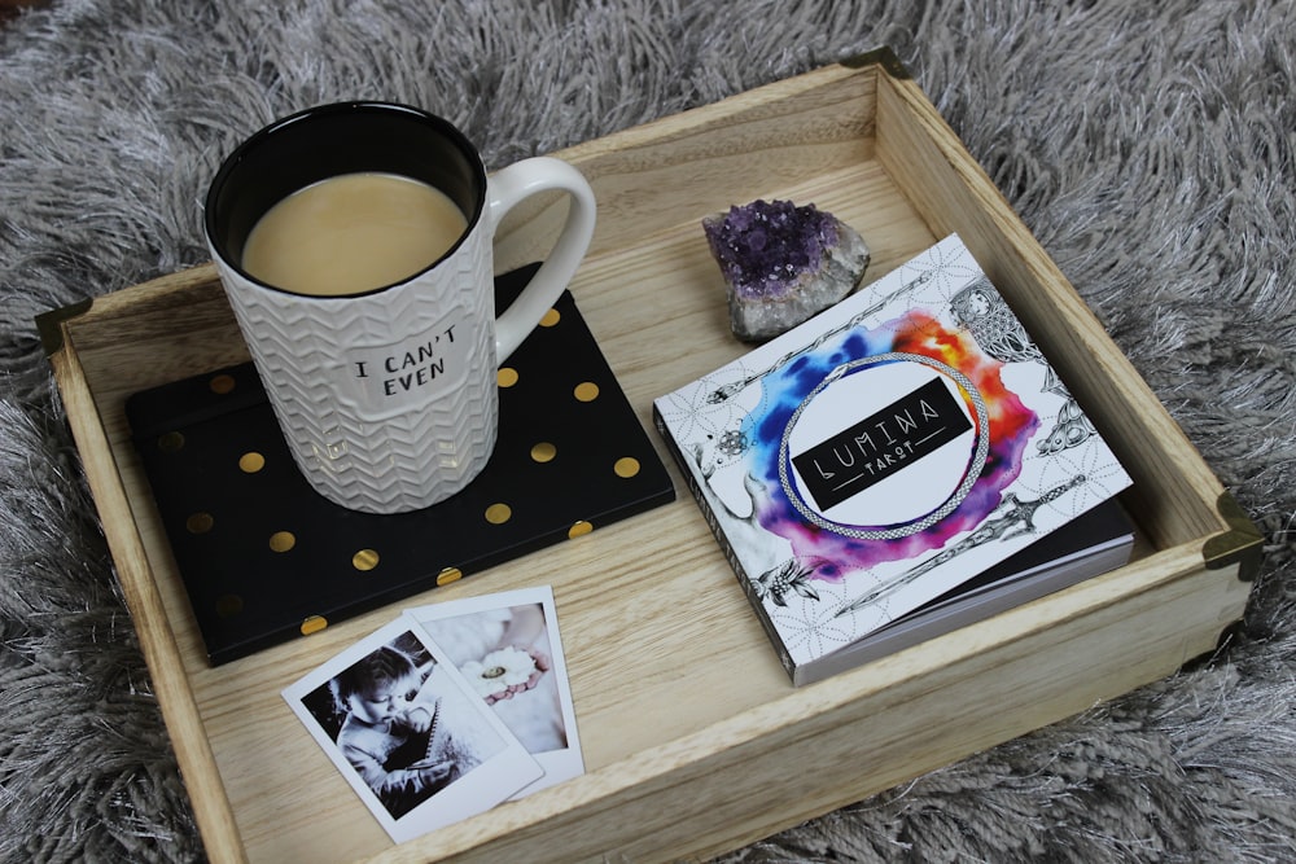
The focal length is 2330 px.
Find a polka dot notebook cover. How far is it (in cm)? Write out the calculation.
Position in the image: (364, 556)
Opposite edges: (166, 533), (644, 439)
Span in pixels = sqrt((644 - 166)**2 + (533 - 439)**2) = 487 px
Physical span ~ 18.2 cm
Depth = focal length * physical span / span in pixels = 2330 * 18.2 / 487 = 87.1 cm
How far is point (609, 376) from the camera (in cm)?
90.3
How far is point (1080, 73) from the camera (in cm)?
104.1
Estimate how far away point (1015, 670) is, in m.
0.812
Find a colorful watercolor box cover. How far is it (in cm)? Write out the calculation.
Position in the image: (883, 452)
Opposite edges: (716, 530), (1054, 375)
Span in pixels = sqrt((1054 - 716)**2 + (530 - 375)**2) = 372 px
Physical span ~ 13.6 cm
Depth = focal length * physical span / span in pixels = 2330 * 13.6 / 372 = 85.2 cm
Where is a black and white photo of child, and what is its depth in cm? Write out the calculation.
Position in the image: (411, 733)
Opposite edges: (318, 669), (504, 798)
Span in pixels = sqrt((504 - 318)**2 + (798 - 669)**2) = 226 px
Physical span ~ 8.0 cm
Depth = focal length * physical span / span in pixels = 2330 * 8.0 / 226 = 82.5 cm
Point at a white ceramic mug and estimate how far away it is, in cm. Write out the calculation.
Position in the image: (394, 340)
Opposite edges: (379, 102), (398, 511)
Span in pixels = sqrt((398 - 379)**2 + (511 - 102)**2) = 409 px
Physical span ~ 14.1 cm
Depth = focal length * physical span / span in pixels = 2330 * 14.1 / 409 = 80.3 cm
